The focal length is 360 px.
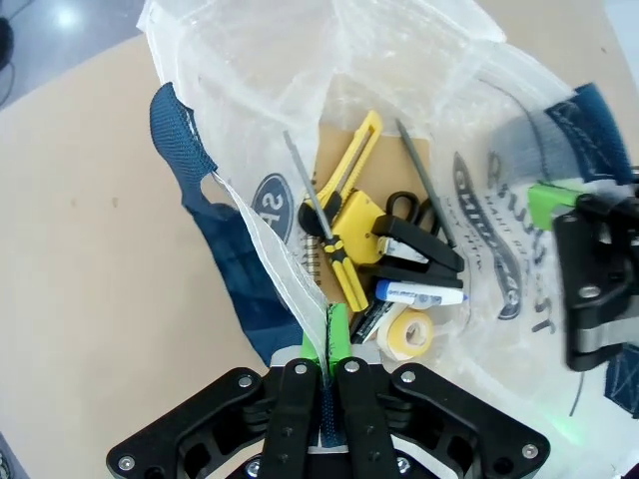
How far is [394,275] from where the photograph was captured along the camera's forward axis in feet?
0.992

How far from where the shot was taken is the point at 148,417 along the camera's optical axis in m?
0.368

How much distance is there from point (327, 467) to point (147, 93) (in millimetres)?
406

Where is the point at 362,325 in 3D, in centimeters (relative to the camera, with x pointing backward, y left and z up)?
(-31.1, -3.9, -7.2)

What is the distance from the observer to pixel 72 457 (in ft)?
1.173

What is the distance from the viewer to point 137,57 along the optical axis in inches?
13.67

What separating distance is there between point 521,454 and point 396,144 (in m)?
0.352

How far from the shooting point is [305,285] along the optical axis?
0.143 metres

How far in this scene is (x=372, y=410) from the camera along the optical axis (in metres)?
0.087

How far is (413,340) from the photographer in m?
0.338

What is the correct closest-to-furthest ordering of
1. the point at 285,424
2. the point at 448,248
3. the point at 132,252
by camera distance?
the point at 285,424 → the point at 448,248 → the point at 132,252

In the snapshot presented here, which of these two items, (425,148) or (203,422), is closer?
(203,422)

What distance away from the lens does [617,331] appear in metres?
0.081

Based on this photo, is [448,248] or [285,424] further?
[448,248]

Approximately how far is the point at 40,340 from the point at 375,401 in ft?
1.496

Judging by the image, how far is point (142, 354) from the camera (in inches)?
14.35

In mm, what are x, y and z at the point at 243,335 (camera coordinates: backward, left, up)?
(-375, 82, -98)

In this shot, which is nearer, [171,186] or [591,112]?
[591,112]

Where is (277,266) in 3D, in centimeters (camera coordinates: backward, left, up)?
(-13.3, 1.6, -0.8)

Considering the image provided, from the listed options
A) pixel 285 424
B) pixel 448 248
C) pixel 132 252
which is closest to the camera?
pixel 285 424

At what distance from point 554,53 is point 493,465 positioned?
1.839 feet

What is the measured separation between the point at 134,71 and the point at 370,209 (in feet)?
1.024

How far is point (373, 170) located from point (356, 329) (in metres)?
0.170
